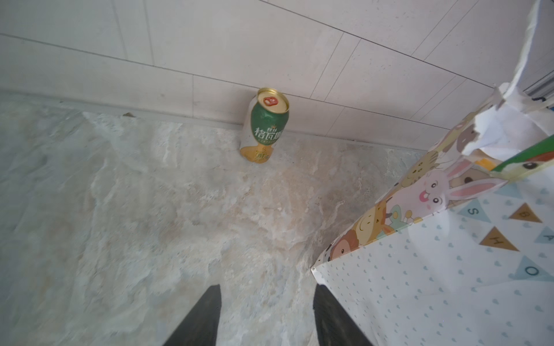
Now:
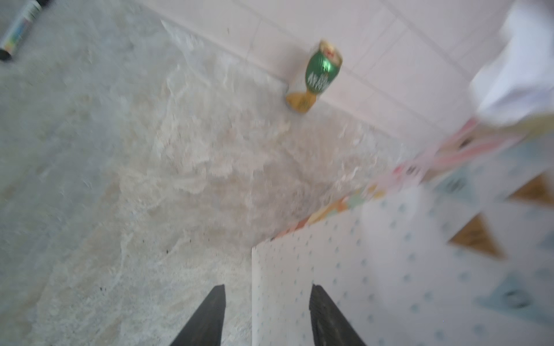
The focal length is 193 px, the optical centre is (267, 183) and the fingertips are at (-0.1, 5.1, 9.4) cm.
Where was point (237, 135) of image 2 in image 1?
[185, 223]
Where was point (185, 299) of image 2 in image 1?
out of view
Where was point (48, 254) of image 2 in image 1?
out of view
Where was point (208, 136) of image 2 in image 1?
[147, 240]
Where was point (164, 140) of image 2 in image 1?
[88, 271]
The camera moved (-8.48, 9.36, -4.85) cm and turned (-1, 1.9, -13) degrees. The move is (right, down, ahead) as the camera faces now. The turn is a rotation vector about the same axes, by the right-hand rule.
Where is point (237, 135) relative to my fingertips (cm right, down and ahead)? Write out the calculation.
In image 1: (185, 223)
Lens distortion: small
Corrected for the turn = (185, 223) rotated by (1, -1.9, 13) degrees = (171, 200)
Shift in x = 171 − 237 = -66 px
Pixels from centre = 171 − 267 = -96 px
Depth = (focal length × move right − pixels from centre × move ahead) / shift = (193 × (-8.48) − (-96) × (-4.85)) / (-66) = (-1636.64 − 465.6) / (-66) = -2102.24 / (-66) = 31.9 cm
Right of the camera ≈ -5.0 cm
Down from the camera ≈ -7.4 cm
From the fingertips = (right, down, depth) − fingertips = (-5.0, -7.4, 31.9) − (-0.1, 5.1, 9.4) = (-4.9, -12.5, 22.5) cm
If I closed now, would that point be between the fingertips? no
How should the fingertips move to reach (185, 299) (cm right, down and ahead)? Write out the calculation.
In image 1: out of view, so can't triangulate
Depth by eye ≈ 20.3 cm
Right of the camera ≈ -8.6 cm
Down from the camera ≈ 11.4 cm
From the fingertips = (right, down, depth) − fingertips = (-8.6, 11.4, 20.3) − (-0.1, 5.1, 9.4) = (-8.5, 6.3, 10.9) cm
If I closed now, would that point be between the fingertips? no
